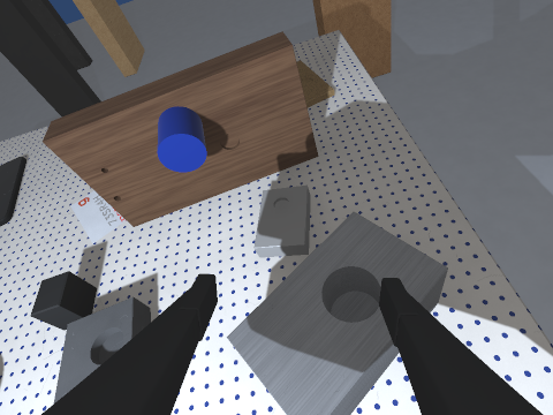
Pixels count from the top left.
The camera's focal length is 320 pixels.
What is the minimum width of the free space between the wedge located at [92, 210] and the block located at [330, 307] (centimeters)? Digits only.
21.7
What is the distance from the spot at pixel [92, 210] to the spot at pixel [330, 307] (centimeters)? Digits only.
29.2
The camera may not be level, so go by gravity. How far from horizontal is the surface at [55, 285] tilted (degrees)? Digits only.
0
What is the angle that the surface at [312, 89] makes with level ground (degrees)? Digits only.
5
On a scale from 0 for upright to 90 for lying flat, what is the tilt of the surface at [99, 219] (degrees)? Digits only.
75
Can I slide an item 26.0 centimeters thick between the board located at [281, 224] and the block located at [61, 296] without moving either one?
No
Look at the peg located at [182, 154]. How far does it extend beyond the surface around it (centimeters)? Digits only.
4.0
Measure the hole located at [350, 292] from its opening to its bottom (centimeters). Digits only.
3.6
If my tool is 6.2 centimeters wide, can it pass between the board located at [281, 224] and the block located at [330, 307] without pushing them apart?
No
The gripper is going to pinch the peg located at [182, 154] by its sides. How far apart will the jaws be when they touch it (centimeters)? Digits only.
3.6
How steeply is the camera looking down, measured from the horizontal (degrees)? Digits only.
48
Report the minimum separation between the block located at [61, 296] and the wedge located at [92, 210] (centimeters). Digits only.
5.9
